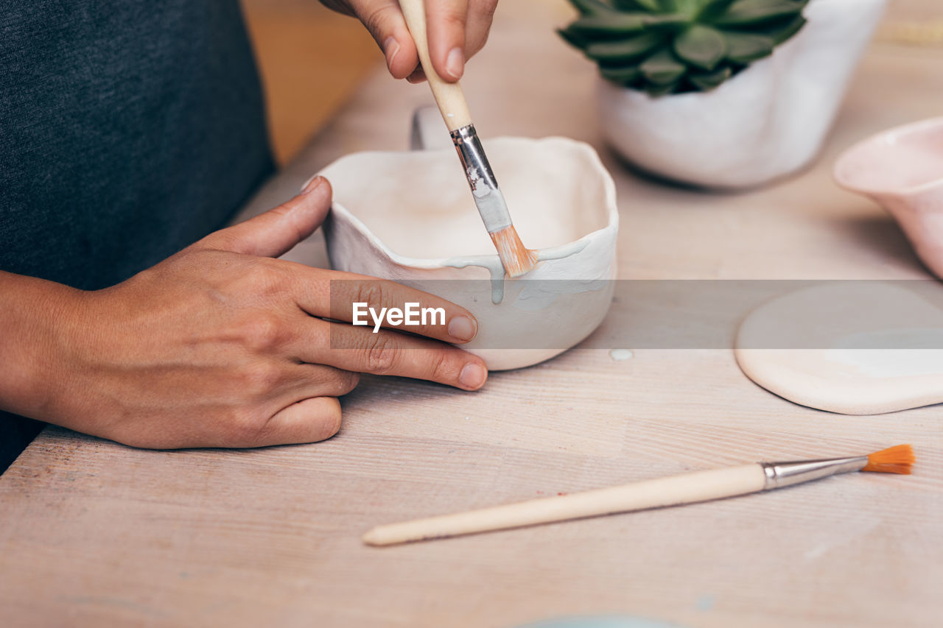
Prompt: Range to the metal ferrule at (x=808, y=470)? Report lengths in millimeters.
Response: 335

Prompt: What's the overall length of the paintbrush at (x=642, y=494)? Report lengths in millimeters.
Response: 179

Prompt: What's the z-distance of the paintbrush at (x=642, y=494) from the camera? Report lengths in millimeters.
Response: 329

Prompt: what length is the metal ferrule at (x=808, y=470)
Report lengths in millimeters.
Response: 34

